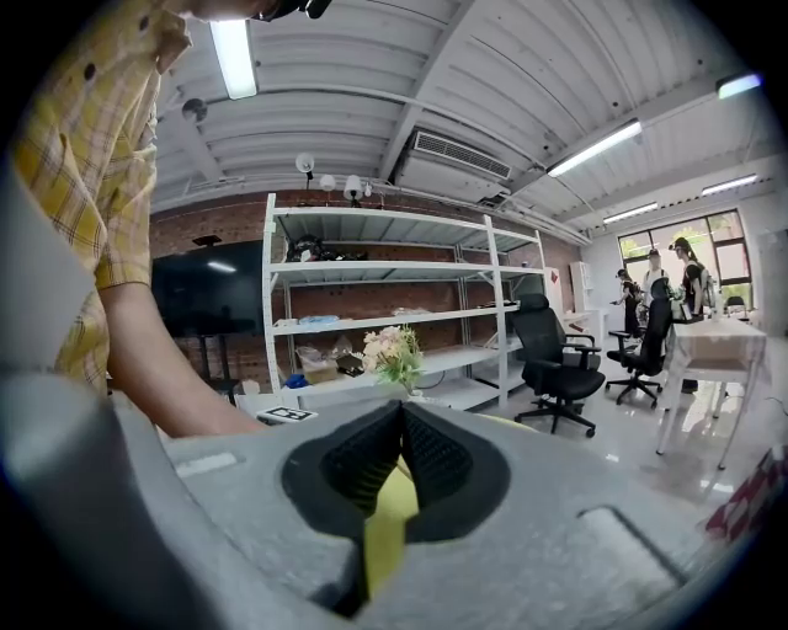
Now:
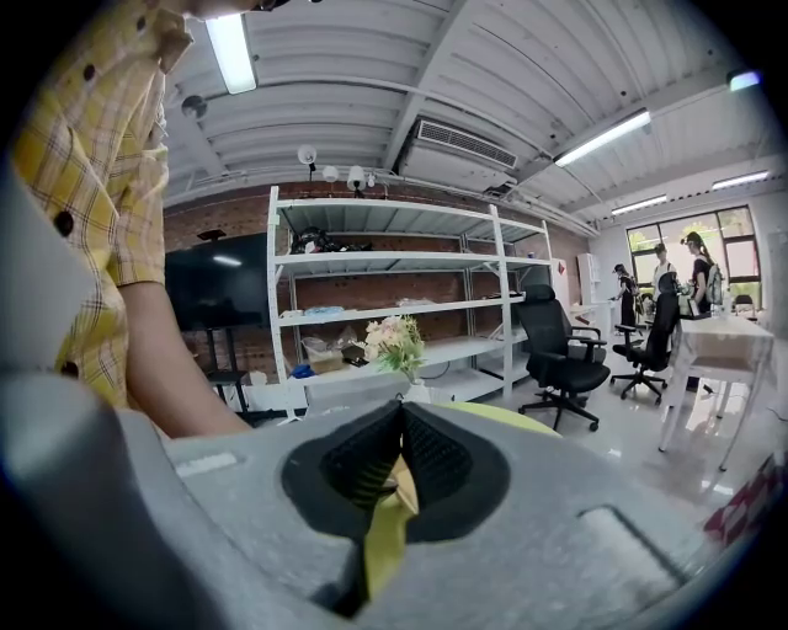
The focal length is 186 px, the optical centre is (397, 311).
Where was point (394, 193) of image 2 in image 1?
[390, 203]
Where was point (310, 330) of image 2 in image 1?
[305, 339]
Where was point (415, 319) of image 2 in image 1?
[413, 329]
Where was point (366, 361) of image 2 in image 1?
[361, 370]
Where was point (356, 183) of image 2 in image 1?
[353, 193]
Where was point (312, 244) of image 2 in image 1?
[308, 252]
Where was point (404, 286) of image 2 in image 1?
[399, 295]
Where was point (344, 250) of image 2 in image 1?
[339, 259]
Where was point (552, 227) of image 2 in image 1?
[545, 236]
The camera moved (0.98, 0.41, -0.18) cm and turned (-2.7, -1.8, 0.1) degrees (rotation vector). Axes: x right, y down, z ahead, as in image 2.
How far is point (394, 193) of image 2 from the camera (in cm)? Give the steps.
In image 1: (390, 203)
Lens distortion: too large to triangulate
Estimated depth ≈ 217.2 cm
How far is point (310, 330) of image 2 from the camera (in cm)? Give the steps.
In image 1: (305, 339)
Lens distortion: small
Without the rotation = (305, 339) rotated by (2.7, 1.8, -0.1) degrees = (313, 330)
Shift in x = 313 − 310 = 3 px, too small to triangulate
Estimated depth ≈ 185.4 cm
